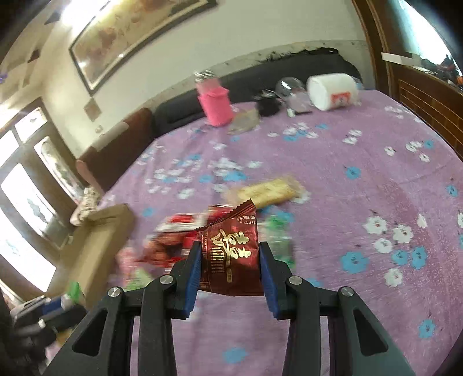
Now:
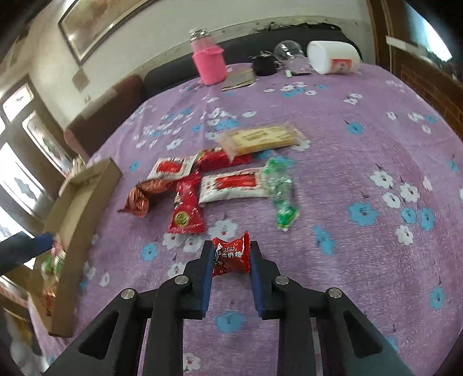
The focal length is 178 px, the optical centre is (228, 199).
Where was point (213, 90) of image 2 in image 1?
[219, 134]
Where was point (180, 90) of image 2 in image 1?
[188, 131]
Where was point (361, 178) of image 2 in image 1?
[355, 228]
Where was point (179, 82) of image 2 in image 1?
[188, 118]
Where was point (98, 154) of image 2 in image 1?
[112, 193]
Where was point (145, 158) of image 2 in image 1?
[158, 206]
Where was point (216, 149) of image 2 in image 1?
[223, 206]
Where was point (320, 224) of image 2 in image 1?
[313, 275]
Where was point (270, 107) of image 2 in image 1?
[273, 155]
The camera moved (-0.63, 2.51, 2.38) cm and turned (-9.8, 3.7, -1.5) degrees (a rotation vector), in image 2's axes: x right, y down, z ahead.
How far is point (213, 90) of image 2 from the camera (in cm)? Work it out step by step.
Match in image 1: (219, 134)
Lens distortion: too large to triangulate
Depth by eye ≈ 37.8 cm
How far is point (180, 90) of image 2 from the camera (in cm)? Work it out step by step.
Match in image 1: (188, 131)
Lens distortion: too large to triangulate
Depth by eye ≈ 48.7 cm
